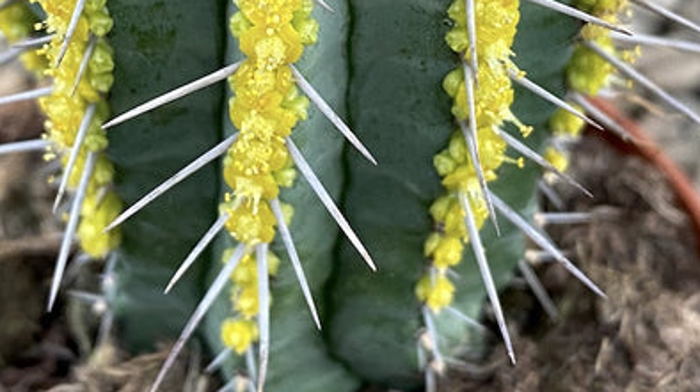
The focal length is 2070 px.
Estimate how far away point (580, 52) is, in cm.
23.6
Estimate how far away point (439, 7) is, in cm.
21.6
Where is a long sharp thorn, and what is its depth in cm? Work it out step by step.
Position in the image: (487, 275)
Edges: (461, 196), (512, 360)
Size in pixels = sqrt((512 - 461)^2 + (360 - 196)^2) = 172 px
Actual size: about 1.9 cm
Distance from the camera = focal length * actual size / size in pixels = 2070 * 1.9 / 172 = 22.9 cm
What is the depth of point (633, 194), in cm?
28.8
